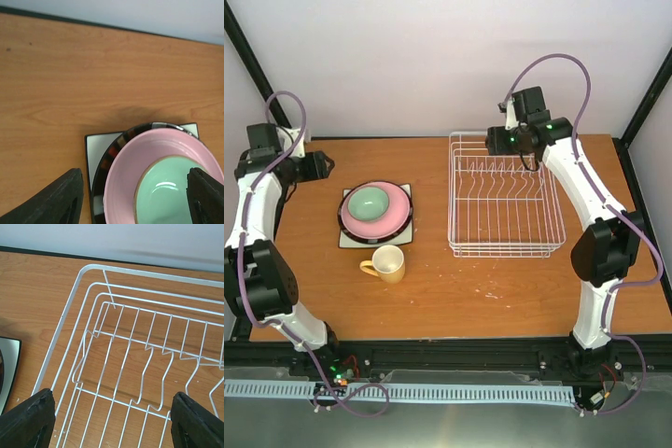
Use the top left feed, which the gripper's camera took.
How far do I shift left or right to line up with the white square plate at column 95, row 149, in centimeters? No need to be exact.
Left 6cm
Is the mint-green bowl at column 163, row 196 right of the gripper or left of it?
Right
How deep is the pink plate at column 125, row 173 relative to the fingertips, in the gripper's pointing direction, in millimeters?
131mm
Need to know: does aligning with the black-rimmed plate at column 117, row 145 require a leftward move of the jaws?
Yes
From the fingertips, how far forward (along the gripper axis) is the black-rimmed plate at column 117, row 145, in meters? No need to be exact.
0.15m
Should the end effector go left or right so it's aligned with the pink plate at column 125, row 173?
Left
